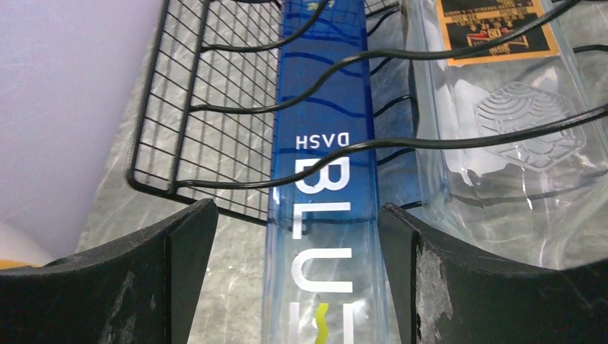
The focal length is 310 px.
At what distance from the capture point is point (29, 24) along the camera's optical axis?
1.291 ft

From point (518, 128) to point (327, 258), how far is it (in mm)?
99

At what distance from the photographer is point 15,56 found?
381mm

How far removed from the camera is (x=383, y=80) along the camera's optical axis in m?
0.253

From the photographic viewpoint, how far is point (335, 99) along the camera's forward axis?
184 millimetres

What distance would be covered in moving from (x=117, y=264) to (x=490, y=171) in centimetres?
13.0

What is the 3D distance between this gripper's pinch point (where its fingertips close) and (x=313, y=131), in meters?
0.051

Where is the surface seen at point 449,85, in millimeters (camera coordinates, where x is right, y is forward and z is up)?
(63, 139, 38)

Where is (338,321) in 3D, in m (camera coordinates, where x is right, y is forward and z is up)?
(0.013, 0.138, -0.067)

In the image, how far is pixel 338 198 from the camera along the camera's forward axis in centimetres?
16.0

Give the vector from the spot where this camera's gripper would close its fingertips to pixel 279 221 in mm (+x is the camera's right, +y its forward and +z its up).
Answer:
(-10, 13, -8)

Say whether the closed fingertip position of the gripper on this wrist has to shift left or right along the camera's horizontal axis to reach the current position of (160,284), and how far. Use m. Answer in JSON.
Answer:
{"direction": "left", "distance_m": 0.041}

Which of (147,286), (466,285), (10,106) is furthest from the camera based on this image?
(10,106)

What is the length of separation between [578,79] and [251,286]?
0.244 meters

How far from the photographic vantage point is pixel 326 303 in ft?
0.467

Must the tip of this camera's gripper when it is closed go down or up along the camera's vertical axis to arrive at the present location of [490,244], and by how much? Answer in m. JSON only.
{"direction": "down", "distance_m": 0.026}

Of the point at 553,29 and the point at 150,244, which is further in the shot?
the point at 553,29

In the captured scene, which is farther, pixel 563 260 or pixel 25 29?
pixel 25 29

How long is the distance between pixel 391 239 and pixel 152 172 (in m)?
0.338

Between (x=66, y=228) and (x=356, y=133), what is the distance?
43.9cm

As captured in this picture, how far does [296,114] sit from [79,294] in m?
0.142

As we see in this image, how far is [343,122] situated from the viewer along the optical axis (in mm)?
177

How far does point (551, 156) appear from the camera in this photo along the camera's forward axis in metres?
0.118

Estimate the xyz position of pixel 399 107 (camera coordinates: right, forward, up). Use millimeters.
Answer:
(69, 240, 49)

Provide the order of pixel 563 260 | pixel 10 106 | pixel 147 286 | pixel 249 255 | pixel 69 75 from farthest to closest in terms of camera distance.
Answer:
pixel 69 75 → pixel 10 106 → pixel 249 255 → pixel 563 260 → pixel 147 286

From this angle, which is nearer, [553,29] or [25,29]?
[553,29]

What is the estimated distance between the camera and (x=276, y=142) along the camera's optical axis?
0.181 meters
